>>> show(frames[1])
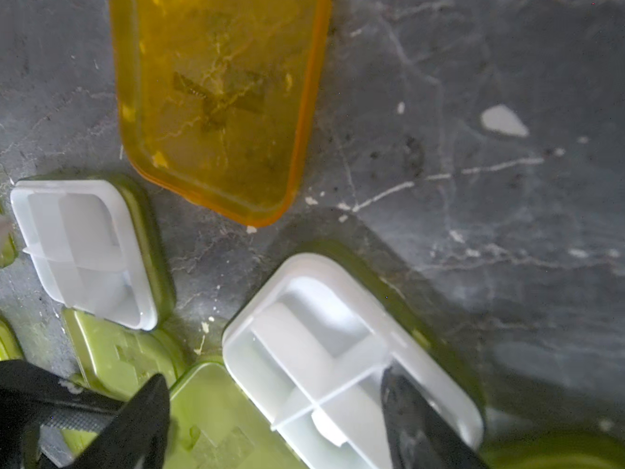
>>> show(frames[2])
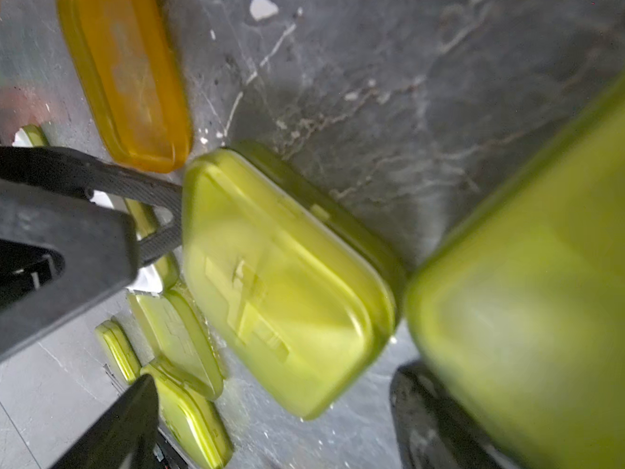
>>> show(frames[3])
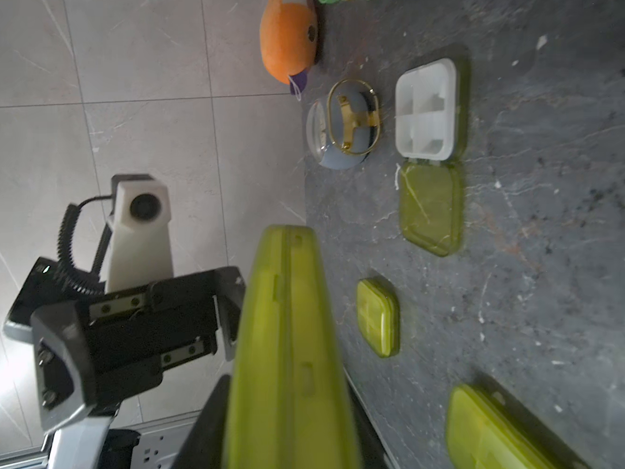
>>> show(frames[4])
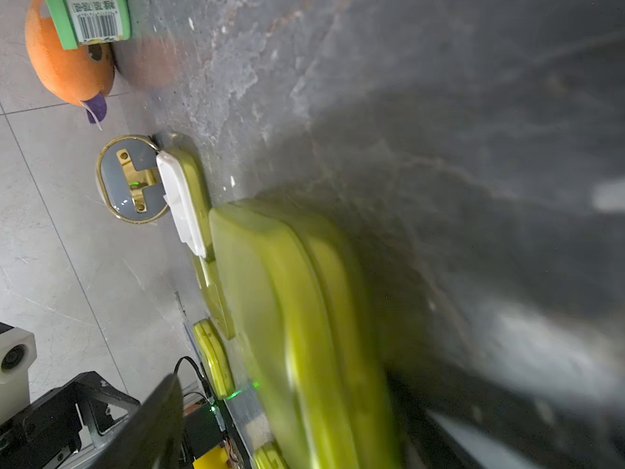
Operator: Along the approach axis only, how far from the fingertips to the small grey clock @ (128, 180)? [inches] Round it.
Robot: 9
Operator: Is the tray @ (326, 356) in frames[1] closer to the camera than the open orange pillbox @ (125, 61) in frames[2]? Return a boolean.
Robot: True
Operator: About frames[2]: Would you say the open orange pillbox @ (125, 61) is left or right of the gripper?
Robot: left
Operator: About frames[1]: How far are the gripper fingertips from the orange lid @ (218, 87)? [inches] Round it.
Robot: 4
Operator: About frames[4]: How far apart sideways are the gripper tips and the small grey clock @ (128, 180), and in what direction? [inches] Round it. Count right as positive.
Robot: -6
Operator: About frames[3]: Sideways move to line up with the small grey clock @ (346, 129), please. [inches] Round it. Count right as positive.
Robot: +3
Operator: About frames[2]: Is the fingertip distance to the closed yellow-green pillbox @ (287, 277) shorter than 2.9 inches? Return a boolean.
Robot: True
